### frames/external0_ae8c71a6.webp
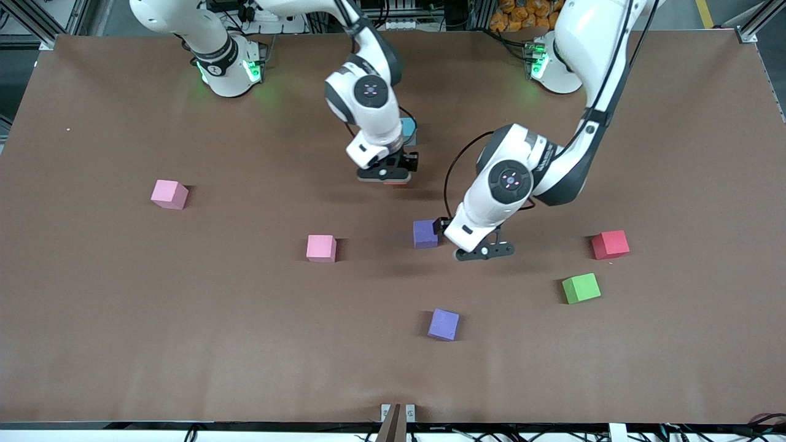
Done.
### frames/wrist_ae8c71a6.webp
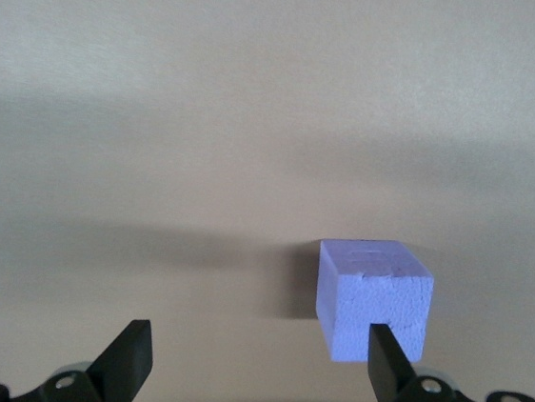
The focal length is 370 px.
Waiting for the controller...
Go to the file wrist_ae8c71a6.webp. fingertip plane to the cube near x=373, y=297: 2.0 inches
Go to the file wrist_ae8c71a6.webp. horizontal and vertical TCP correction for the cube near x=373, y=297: 2.5 inches to the right, then 0.1 inches up
